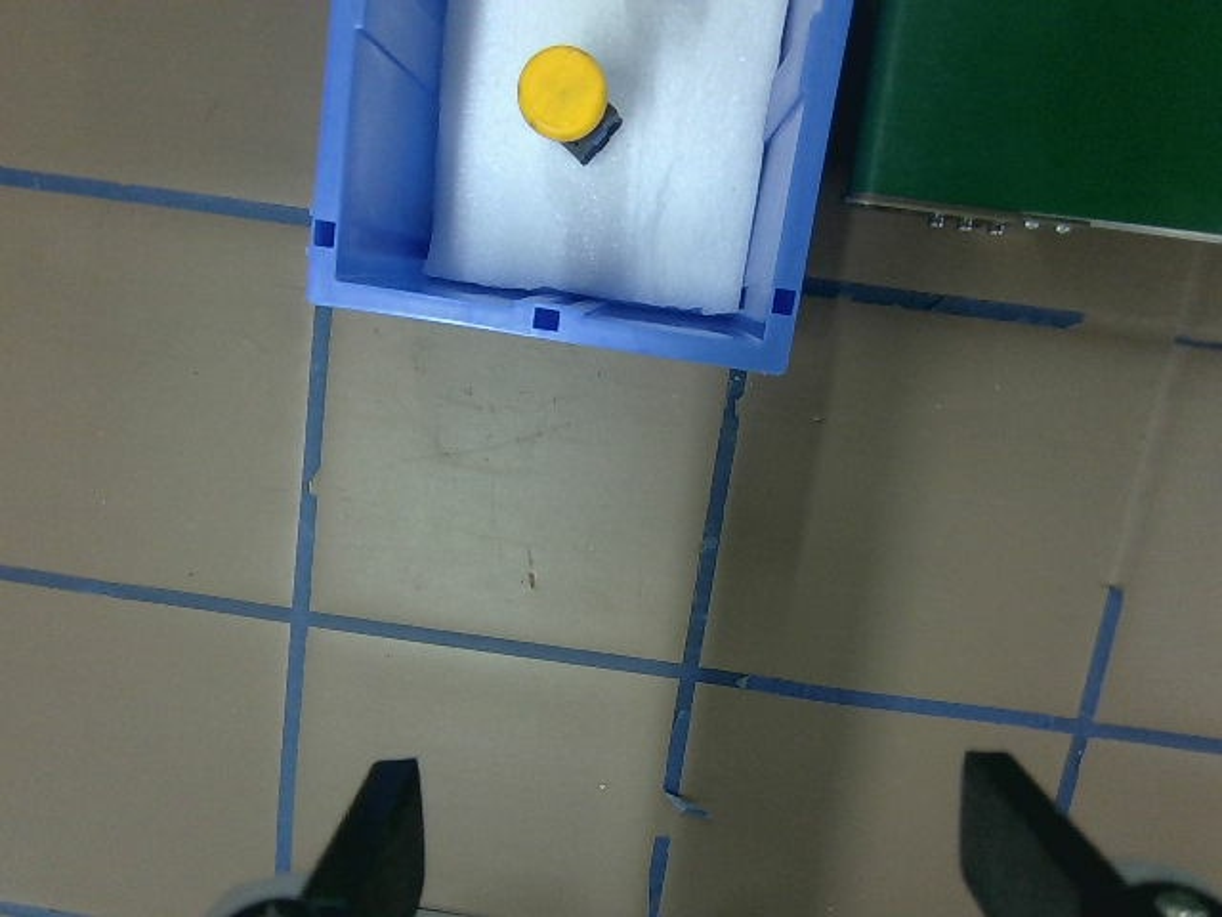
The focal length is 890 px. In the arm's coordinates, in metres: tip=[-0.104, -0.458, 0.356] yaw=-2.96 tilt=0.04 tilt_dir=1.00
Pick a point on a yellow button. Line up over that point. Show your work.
Yellow button: pixel (562, 85)
Going straight down, the gripper lands at: (660, 470)
Gap right in the image ~ -0.041 m
Gap up in the image ~ 0.185 m
Image right, in the arm's axes = (cos(yaw), sin(yaw)) = (cos(-2.96), sin(-2.96)) = (-0.984, -0.181)
Image up, in the arm's axes = (-sin(yaw), cos(yaw)) = (0.181, -0.984)
Move = gap right * image right + gap up * image up = -0.041 * (-0.984, -0.181) + 0.185 * (0.181, -0.984) = (0.074, -0.175) m
Goal = tip + move = (-0.104, -0.458) + (0.074, -0.175) = (-0.030, -0.633) m
Length of the move = sqrt(0.074**2 + (-0.175)**2) = 0.190 m
Lined up before the move (within 0.02 m)? 0.190 >= 0.02, so no
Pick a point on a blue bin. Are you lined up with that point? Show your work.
Blue bin: pixel (384, 56)
Going straight down, the gripper lands at: (660, 470)
Gap right in the image ~ -0.118 m
Gap up in the image ~ 0.201 m
Image right, in the arm's axes = (cos(yaw), sin(yaw)) = (cos(-2.96), sin(-2.96)) = (-0.984, -0.181)
Image up, in the arm's axes = (-sin(yaw), cos(yaw)) = (0.181, -0.984)
Move = gap right * image right + gap up * image up = -0.118 * (-0.984, -0.181) + 0.201 * (0.181, -0.984) = (0.152, -0.176) m
Goal = tip + move = (-0.104, -0.458) + (0.152, -0.176) = (0.048, -0.634) m
Length of the move = sqrt(0.152**2 + (-0.176)**2) = 0.233 m
Lined up (within 0.02 m)? 0.233 >= 0.02, so no
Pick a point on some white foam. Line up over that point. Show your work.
White foam: pixel (646, 224)
Going straight down, the gripper lands at: (660, 470)
Gap right in the image ~ -0.007 m
Gap up in the image ~ 0.135 m
Image right, in the arm's axes = (cos(yaw), sin(yaw)) = (cos(-2.96), sin(-2.96)) = (-0.984, -0.181)
Image up, in the arm's axes = (-sin(yaw), cos(yaw)) = (0.181, -0.984)
Move = gap right * image right + gap up * image up = -0.007 * (-0.984, -0.181) + 0.135 * (0.181, -0.984) = (0.031, -0.132) m
Goal = tip + move = (-0.104, -0.458) + (0.031, -0.132) = (-0.073, -0.590) m
Length of the move = sqrt(0.031**2 + (-0.132)**2) = 0.136 m
Lined up before the move (within 0.02 m)? 0.136 >= 0.02, so no
